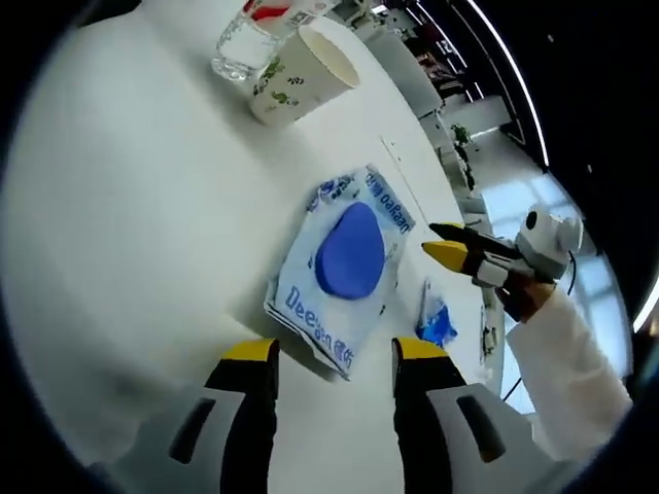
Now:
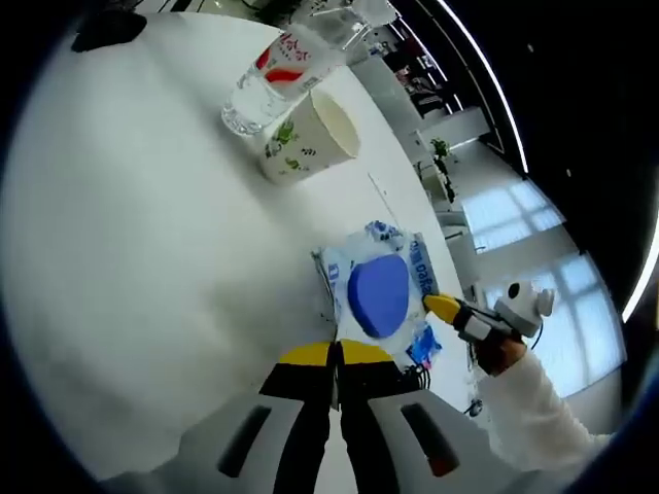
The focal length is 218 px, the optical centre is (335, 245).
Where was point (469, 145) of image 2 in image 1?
[489, 134]
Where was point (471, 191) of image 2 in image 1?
[491, 181]
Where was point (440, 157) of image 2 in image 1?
[460, 144]
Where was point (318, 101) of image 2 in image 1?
[309, 38]
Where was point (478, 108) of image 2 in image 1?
[499, 97]
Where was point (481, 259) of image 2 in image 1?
hidden
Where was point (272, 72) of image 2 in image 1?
[257, 11]
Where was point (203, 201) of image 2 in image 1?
[177, 134]
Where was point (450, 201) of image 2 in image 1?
[470, 188]
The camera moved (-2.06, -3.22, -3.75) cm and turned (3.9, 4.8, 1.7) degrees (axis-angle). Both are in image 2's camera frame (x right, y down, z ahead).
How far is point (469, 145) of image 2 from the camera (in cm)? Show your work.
Match in image 1: (489, 134)
Lens distortion: too large to triangulate
Estimated depth ≈ 516.8 cm
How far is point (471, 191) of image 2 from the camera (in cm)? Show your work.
Match in image 1: (491, 181)
Lens distortion: too large to triangulate
Estimated depth ≈ 397.7 cm
